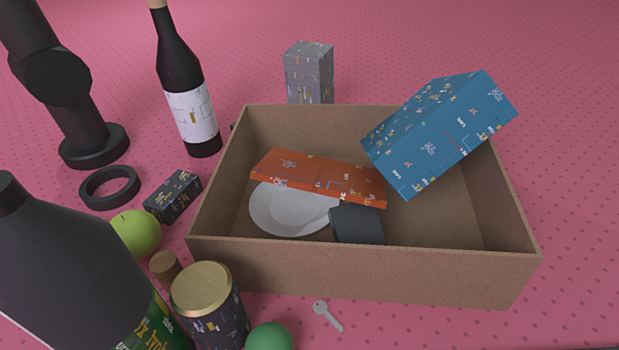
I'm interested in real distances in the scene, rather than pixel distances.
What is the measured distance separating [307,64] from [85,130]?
1.478 ft

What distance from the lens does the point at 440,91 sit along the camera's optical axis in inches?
18.55

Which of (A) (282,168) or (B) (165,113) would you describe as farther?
(B) (165,113)

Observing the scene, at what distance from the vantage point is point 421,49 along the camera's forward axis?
1.025 metres

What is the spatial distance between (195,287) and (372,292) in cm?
22.1

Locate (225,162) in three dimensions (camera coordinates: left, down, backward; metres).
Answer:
(0.128, -0.019, -0.533)

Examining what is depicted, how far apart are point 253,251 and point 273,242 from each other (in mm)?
32

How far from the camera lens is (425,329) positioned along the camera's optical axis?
1.443 ft

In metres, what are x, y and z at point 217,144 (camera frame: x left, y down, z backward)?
(0.188, -0.062, -0.721)

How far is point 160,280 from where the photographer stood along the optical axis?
47.4cm

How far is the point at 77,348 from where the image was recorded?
0.276m

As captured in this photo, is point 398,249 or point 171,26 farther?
point 171,26

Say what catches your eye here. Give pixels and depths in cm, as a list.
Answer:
- key (324, 311): 46.1 cm
- plate (289, 210): 59.0 cm
- box (174, 197): 58.4 cm

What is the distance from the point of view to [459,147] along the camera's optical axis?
41.5 centimetres

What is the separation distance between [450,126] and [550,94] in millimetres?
575

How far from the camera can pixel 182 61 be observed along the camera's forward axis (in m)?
0.590

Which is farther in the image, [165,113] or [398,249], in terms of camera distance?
[165,113]

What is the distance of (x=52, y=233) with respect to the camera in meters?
0.236
